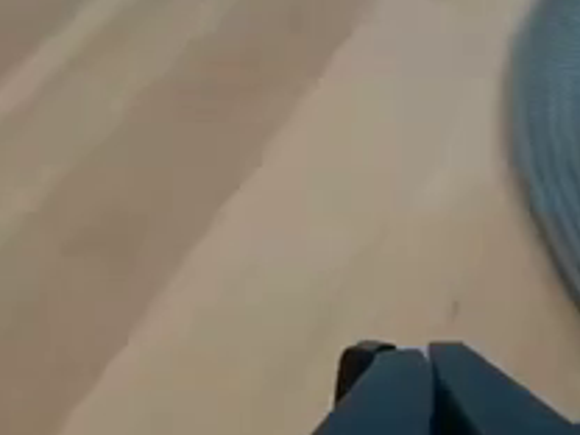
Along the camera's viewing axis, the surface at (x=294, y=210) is 10.6 in out.
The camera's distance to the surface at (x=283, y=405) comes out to 8.8 in.
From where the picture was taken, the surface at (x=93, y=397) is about 8.8 in away.
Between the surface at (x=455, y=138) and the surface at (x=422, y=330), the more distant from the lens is the surface at (x=455, y=138).
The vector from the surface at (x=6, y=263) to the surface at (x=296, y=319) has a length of 3.2 in.
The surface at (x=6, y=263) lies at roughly 9.9 in from the camera.
